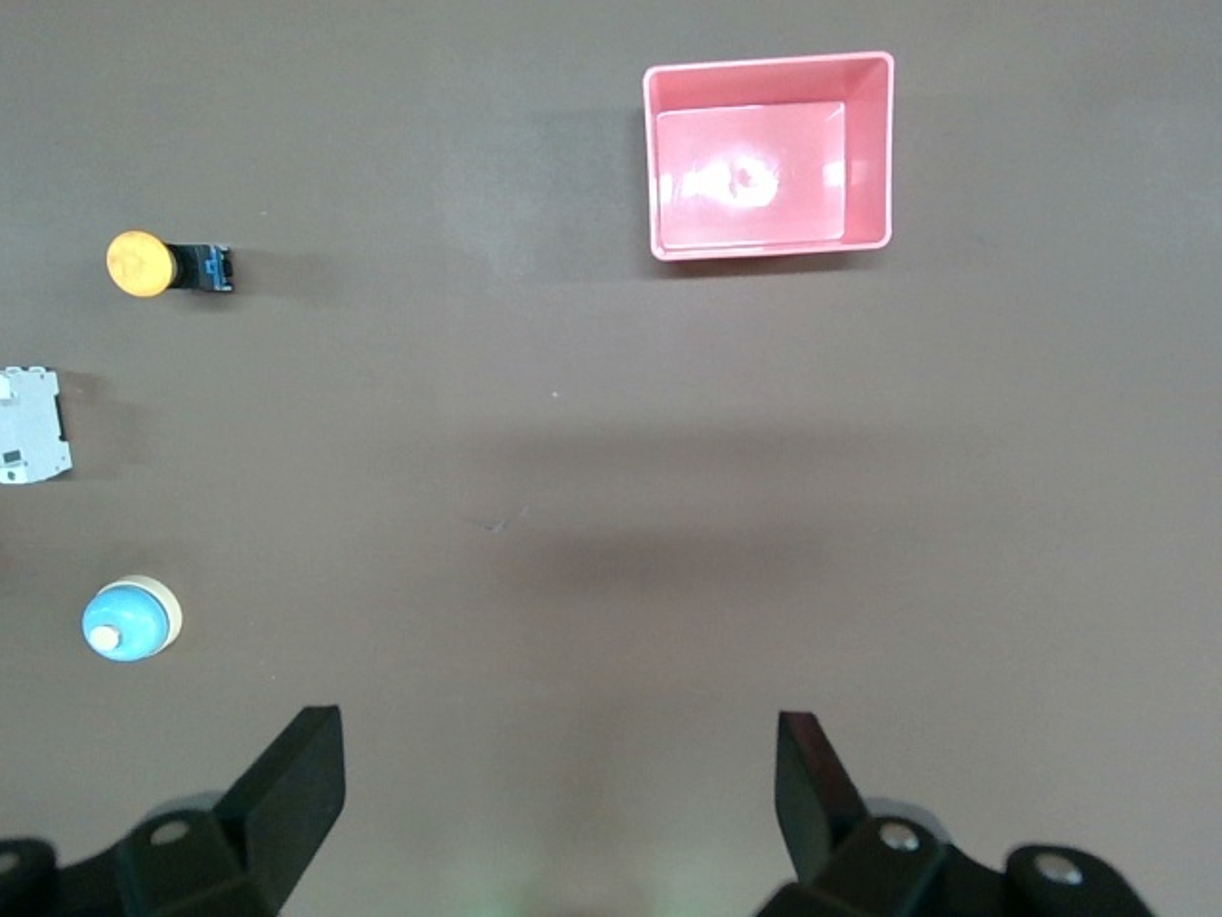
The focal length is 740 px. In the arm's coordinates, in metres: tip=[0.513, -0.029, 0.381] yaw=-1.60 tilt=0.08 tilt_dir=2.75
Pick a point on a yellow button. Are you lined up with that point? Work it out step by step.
Yellow button: at (144, 264)
Where the gripper would land: (611, 442)
Error right in the image ≈ -0.280 m
Error up in the image ≈ 0.126 m
Image right, in the arm's axes = (cos(yaw), sin(yaw)) = (cos(-1.60), sin(-1.60)) = (-0.029, -1.000)
Image up, in the arm's axes = (-sin(yaw), cos(yaw)) = (1.000, -0.029)
Move = error right × image right + error up × image up = -0.280 × (-0.029, -1.000) + 0.126 × (1.000, -0.029) = (0.134, 0.276) m
Target = tip + move = (0.513, -0.029) + (0.134, 0.276) = (0.647, 0.247) m
Length of the move = √(0.134² + 0.276²) = 0.307 m
Lined up (within 0.02 m)? 0.307 ≥ 0.02, so no
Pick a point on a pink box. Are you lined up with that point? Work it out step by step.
Pink box: at (764, 153)
Where the gripper would land: (611, 442)
Error right in the image ≈ 0.106 m
Error up in the image ≈ 0.198 m
Image right, in the arm's axes = (cos(yaw), sin(yaw)) = (cos(-1.60), sin(-1.60)) = (-0.029, -1.000)
Image up, in the arm's axes = (-sin(yaw), cos(yaw)) = (1.000, -0.029)
Move = error right × image right + error up × image up = 0.106 × (-0.029, -1.000) + 0.198 × (1.000, -0.029) = (0.195, -0.112) m
Target = tip + move = (0.513, -0.029) + (0.195, -0.112) = (0.708, -0.141) m
Length of the move = √(0.195² + (-0.112)²) = 0.225 m
Lined up (within 0.02 m)? 0.225 ≥ 0.02, so no
